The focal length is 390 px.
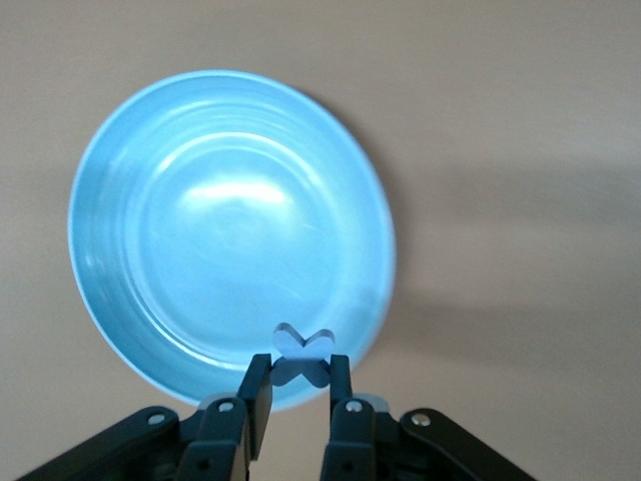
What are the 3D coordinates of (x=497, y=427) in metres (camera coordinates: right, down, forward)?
(0.107, 0.112, 0.236)

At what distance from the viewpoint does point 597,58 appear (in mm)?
195

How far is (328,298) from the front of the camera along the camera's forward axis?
234 millimetres

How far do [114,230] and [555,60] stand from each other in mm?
273

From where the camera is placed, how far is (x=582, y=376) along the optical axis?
22.2 centimetres

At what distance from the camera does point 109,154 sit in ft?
0.769

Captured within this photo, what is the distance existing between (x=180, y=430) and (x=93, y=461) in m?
0.024

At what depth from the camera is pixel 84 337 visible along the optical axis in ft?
0.930

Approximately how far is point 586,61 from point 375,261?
0.485ft

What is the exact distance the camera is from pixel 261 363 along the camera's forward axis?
0.495ft

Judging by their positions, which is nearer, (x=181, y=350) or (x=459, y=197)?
(x=459, y=197)

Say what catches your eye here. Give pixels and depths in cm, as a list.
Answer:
- blue x-shaped letter (303, 354): 15.2 cm

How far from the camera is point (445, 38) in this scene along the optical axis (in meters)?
0.206

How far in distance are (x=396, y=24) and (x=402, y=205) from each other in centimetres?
9.9

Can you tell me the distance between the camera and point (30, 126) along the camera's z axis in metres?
0.262

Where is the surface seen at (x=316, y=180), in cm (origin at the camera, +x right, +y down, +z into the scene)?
(-0.4, -3.7, 22.2)

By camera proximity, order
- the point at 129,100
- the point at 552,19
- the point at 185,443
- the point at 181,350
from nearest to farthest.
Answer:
1. the point at 185,443
2. the point at 552,19
3. the point at 129,100
4. the point at 181,350

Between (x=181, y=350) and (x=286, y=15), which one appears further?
(x=181, y=350)
